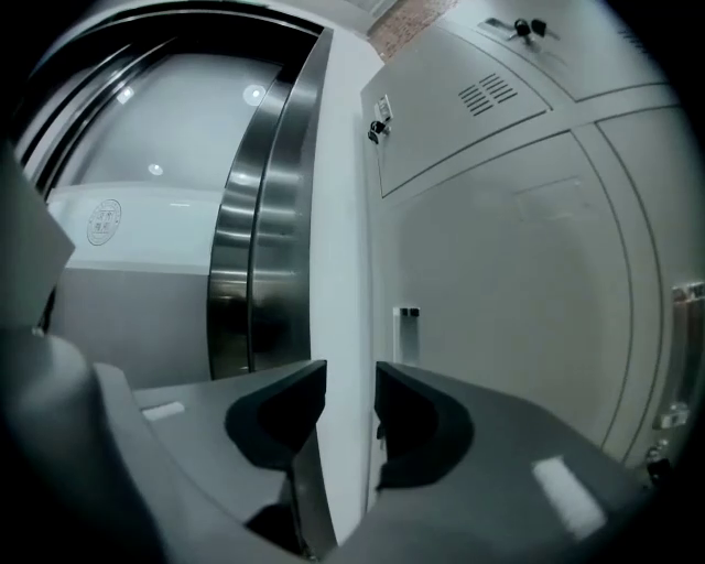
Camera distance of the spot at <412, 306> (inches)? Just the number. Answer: 8.9
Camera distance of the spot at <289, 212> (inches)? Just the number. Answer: 9.6
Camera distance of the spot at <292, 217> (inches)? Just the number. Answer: 9.6
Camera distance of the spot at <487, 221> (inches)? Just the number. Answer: 5.5
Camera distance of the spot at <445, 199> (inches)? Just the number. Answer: 7.0
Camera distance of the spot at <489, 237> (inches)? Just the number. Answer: 5.5
